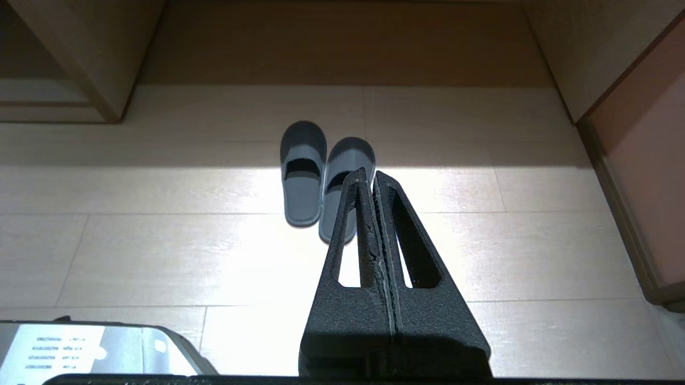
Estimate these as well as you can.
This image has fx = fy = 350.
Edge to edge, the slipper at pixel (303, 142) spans 9 cm.
